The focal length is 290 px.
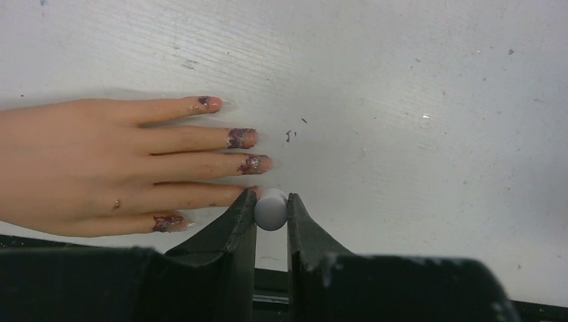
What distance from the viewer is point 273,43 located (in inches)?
7.81

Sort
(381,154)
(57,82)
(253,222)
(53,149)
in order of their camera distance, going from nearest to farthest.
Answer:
(253,222) → (53,149) → (57,82) → (381,154)

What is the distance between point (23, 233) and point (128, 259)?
0.223 metres

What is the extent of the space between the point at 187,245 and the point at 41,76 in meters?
0.171

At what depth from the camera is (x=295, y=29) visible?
19.9 centimetres

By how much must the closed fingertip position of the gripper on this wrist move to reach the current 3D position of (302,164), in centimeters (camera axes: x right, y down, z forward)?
(2.0, -1.7, 7.1)

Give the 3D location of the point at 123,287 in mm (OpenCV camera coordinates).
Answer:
(-18, 14, 32)

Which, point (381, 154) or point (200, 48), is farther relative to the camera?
point (381, 154)

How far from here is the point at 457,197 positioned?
25.9 cm

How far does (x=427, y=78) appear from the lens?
22.8 centimetres

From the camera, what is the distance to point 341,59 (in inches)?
8.28

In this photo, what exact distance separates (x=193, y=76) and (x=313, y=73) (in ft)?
0.273

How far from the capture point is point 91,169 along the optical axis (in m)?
0.153

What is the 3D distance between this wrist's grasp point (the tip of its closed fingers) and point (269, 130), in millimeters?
74

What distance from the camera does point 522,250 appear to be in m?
0.290

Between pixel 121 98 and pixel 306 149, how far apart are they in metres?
0.130

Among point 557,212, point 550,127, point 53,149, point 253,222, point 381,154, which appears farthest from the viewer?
point 557,212

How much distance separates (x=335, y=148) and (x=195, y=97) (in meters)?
0.109

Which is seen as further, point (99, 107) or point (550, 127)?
point (550, 127)

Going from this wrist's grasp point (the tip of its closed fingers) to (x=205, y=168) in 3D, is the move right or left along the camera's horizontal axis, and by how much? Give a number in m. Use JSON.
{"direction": "left", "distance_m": 0.043}

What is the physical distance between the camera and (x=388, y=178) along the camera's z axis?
0.239 metres

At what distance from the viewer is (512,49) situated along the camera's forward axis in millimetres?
239

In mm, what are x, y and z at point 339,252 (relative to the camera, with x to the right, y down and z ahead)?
(15, 22, 74)

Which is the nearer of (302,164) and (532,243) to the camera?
(302,164)

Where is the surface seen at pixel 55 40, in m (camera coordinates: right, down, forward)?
(-0.136, -0.074, 0.172)

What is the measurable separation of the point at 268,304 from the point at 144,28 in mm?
224

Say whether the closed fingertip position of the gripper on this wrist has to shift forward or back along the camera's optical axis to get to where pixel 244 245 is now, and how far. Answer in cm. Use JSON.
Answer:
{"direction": "back", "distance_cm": 6.4}
